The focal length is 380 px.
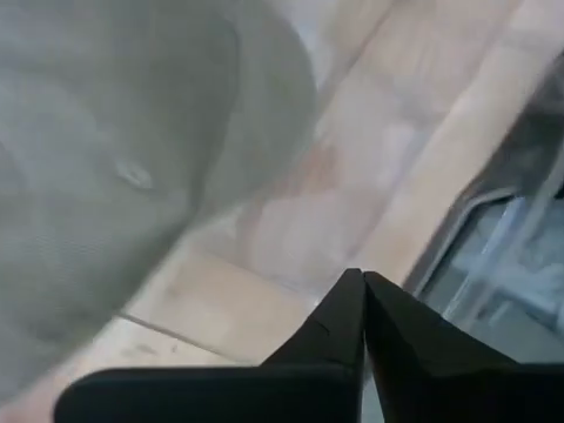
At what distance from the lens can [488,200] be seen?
0.25 m

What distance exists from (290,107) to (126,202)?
0.11m

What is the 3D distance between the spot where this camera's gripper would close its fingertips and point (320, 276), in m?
0.15

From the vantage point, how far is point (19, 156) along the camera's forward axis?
23.0 centimetres

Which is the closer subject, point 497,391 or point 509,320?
point 497,391

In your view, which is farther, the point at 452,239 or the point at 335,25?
the point at 452,239

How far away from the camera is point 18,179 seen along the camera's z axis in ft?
0.76

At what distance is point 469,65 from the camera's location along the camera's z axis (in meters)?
0.23

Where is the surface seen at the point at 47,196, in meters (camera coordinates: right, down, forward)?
(-0.136, -0.008, 0.236)

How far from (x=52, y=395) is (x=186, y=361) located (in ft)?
0.29

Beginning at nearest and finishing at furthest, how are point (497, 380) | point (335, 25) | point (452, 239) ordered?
point (497, 380) < point (335, 25) < point (452, 239)

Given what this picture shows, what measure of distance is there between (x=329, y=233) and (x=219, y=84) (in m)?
0.11

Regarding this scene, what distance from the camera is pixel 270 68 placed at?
22.3 cm

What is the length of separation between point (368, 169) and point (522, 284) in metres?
0.14

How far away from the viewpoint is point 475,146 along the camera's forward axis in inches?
9.39

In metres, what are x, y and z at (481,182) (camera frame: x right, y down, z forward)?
(0.135, -0.020, 0.245)

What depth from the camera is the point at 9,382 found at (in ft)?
0.87

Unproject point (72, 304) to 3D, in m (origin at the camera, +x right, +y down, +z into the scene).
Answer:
(-0.132, 0.059, 0.253)

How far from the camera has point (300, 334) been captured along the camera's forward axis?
6.9cm

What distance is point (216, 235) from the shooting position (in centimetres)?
24.6

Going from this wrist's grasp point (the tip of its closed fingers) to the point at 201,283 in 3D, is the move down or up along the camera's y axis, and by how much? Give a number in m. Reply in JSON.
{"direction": "down", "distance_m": 0.027}

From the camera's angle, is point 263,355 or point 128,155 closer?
point 128,155

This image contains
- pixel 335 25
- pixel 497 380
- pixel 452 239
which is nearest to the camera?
pixel 497 380

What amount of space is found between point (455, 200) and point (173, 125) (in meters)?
0.19

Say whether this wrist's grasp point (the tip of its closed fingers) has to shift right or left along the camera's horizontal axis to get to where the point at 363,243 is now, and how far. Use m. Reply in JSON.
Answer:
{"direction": "right", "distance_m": 0.034}

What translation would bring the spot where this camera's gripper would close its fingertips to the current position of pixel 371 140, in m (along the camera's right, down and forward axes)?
(0.035, -0.065, 0.127)

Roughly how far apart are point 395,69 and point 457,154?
69 millimetres
